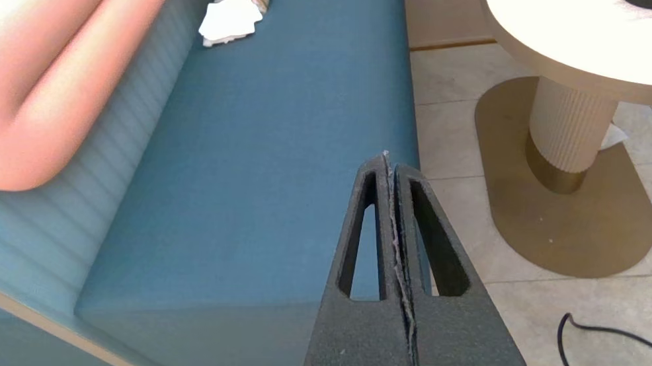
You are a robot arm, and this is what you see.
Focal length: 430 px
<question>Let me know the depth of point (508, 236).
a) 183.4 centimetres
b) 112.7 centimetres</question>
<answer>b</answer>
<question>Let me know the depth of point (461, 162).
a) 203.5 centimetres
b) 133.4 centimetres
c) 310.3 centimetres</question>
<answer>b</answer>
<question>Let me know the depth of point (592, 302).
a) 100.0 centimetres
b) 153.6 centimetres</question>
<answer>a</answer>
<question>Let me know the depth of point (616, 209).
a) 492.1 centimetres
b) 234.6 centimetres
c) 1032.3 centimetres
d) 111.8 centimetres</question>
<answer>d</answer>
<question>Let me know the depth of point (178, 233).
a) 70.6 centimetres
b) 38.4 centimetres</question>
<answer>a</answer>
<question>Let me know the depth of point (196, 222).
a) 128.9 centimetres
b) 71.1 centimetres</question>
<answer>b</answer>
